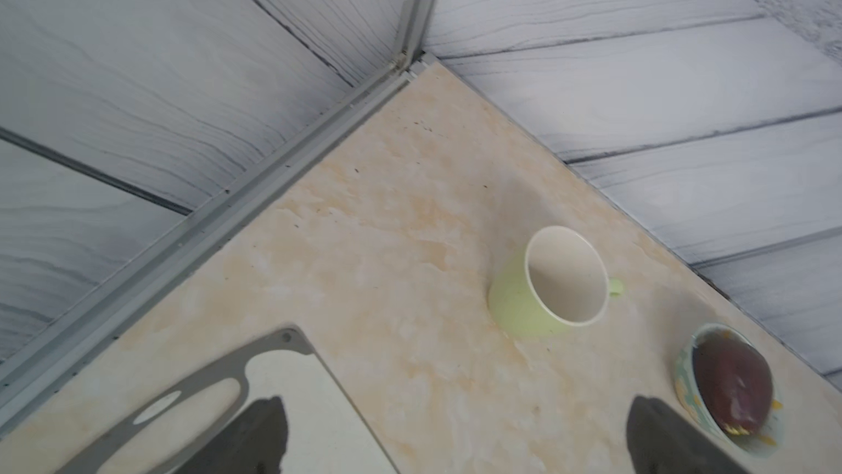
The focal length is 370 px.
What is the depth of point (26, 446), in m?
0.234
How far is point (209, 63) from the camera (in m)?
0.296
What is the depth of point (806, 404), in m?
0.465
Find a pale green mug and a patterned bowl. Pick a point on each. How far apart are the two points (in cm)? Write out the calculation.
Pale green mug: pixel (552, 288), depth ~ 35.9 cm
Patterned bowl: pixel (757, 444), depth ~ 35.7 cm
Difference in the image plane ~ 24.5 cm
Depth difference = 35.9 - 35.7 = 0.2 cm
Distance = sqrt(difference in the image plane**2 + depth difference**2) = sqrt(24.5**2 + 0.2**2) = 24.5 cm
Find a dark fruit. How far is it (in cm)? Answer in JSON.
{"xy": [731, 371], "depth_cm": 36.5}
